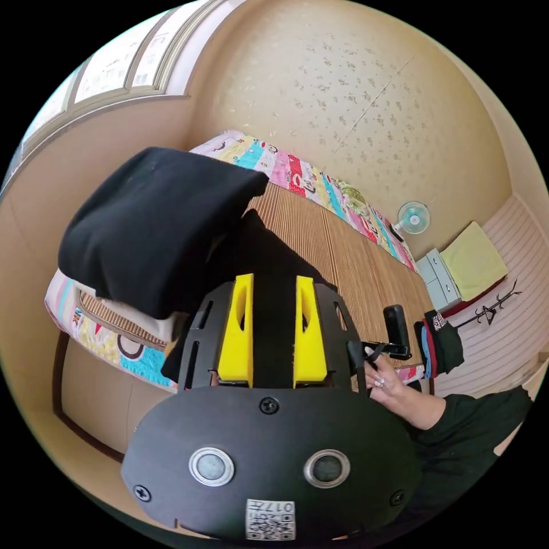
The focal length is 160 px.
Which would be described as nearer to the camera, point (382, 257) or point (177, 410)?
point (177, 410)

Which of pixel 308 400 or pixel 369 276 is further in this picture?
pixel 369 276

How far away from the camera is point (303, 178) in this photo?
110.8 cm

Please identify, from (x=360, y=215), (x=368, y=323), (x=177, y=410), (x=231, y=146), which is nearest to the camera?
(x=177, y=410)

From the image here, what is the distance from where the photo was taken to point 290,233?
2.232 ft

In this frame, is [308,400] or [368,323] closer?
[308,400]

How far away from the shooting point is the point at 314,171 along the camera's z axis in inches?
53.36

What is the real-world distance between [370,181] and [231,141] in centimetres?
148.6

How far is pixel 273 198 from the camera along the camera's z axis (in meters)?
0.769

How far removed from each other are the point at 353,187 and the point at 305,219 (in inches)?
42.72

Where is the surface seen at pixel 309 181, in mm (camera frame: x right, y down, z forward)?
(248, -784, 1129)

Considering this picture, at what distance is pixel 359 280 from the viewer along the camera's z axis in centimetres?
75.6

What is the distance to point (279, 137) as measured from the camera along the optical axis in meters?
1.213

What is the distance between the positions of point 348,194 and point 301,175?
20.76 inches

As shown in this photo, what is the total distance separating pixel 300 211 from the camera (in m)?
0.811

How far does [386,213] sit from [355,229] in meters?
1.163

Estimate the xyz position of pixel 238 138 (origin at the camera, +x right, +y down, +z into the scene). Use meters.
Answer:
(-0.344, -1.250, 1.065)

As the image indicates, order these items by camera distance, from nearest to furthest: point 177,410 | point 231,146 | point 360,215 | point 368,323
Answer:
point 177,410
point 368,323
point 231,146
point 360,215

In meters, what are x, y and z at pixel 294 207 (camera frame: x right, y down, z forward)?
(0.087, -0.392, 0.811)

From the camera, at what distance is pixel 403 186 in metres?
1.364

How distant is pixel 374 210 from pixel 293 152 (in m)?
1.132

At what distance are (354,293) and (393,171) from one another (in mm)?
1676

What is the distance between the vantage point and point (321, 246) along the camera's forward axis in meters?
0.734
